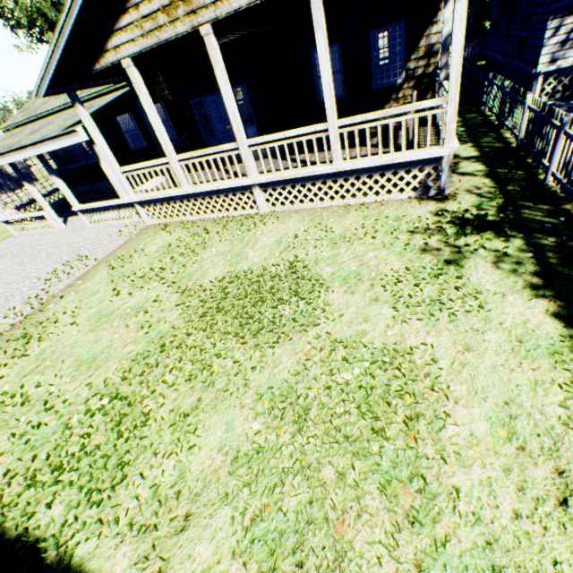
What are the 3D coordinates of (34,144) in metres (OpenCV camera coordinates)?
(-8.74, -4.92, 9.94)

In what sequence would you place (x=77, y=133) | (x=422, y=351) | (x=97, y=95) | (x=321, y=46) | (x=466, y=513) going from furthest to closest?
(x=97, y=95) → (x=77, y=133) → (x=321, y=46) → (x=422, y=351) → (x=466, y=513)

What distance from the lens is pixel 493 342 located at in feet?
12.1

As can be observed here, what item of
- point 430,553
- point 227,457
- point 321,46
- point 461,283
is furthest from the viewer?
point 321,46

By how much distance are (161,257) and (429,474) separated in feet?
26.0

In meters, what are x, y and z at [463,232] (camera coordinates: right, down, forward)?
(3.44, -1.05, 5.57)

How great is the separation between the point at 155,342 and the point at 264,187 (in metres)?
5.41

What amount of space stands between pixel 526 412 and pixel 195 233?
8.68 m

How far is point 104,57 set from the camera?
743 cm

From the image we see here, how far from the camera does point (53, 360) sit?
5.71 meters

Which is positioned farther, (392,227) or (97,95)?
(97,95)

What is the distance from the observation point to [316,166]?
7.60 meters

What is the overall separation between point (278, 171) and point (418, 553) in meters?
8.54

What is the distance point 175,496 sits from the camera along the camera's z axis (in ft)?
10.5

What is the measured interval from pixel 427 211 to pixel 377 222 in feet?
3.80

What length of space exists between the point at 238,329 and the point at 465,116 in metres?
13.1

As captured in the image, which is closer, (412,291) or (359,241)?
(412,291)

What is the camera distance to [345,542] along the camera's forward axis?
8.30 feet

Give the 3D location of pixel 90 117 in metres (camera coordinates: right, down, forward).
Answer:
(-6.07, -5.24, 8.89)

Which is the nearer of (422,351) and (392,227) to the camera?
(422,351)

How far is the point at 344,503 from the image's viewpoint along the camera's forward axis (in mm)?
2730

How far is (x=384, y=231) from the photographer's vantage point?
253 inches

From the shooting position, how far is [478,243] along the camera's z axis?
17.2 feet
